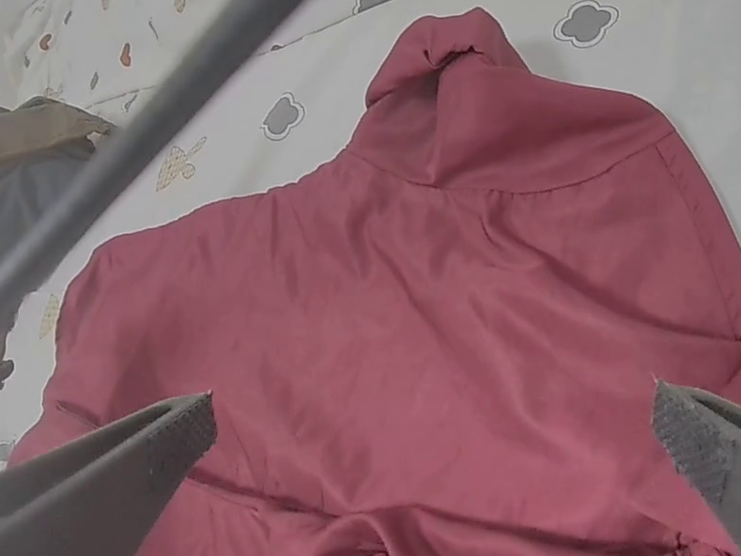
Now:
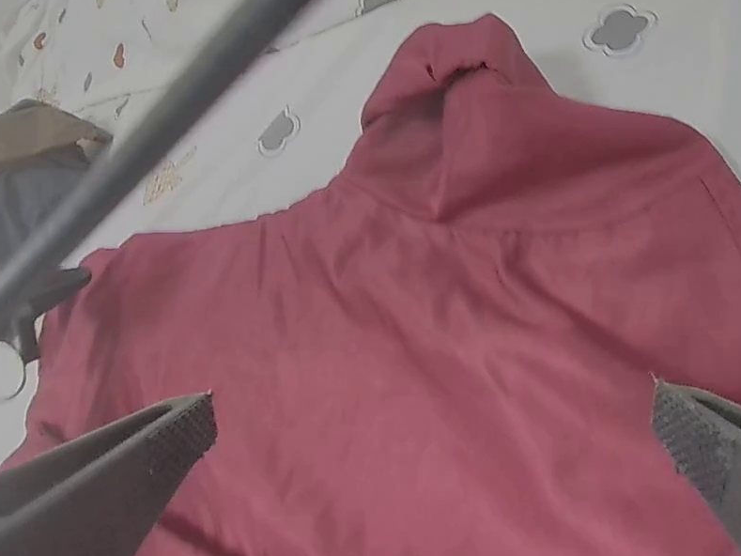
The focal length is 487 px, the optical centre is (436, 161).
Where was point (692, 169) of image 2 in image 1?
[648, 138]
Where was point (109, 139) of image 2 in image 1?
[115, 132]
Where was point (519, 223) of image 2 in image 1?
[502, 184]
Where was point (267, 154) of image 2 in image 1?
[273, 137]
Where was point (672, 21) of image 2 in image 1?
[632, 13]
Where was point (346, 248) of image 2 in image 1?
[355, 212]
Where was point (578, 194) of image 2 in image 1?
[545, 160]
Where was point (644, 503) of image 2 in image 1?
[602, 410]
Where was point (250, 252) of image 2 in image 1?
[262, 223]
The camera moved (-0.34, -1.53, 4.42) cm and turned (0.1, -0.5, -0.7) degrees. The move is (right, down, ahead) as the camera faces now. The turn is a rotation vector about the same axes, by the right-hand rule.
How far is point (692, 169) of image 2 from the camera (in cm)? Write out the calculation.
Match in image 1: (648, 138)
Lens distortion: too large to triangulate
Estimated depth ~ 20.7 cm
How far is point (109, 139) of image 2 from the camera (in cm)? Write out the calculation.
Match in image 1: (115, 132)
Lens distortion: too large to triangulate
Estimated depth ~ 61.8 cm
